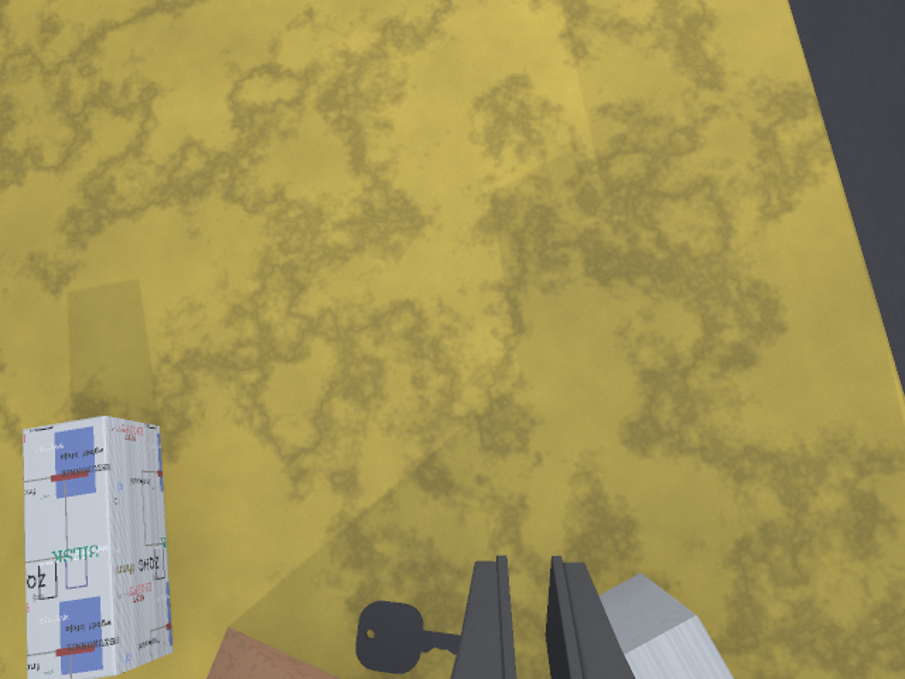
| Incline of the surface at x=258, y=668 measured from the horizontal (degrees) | 34 |
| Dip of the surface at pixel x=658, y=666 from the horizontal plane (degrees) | 0 |
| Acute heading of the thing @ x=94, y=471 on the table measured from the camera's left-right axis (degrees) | 82 |
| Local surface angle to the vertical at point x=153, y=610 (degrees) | 0 |
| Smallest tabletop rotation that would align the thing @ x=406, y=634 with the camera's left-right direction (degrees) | 6 |
